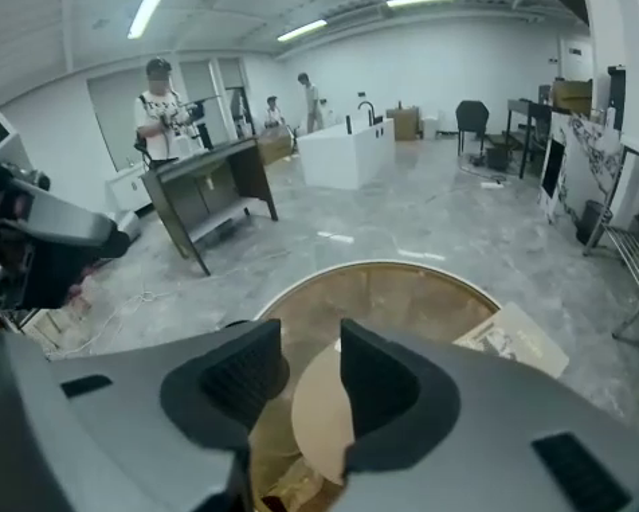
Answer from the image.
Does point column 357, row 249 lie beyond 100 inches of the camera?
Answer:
No
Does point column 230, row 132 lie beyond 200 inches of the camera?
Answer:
No
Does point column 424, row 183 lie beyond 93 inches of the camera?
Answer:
No
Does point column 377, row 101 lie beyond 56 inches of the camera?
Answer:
Yes
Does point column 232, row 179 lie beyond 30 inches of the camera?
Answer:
Yes
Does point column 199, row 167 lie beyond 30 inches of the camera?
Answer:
Yes
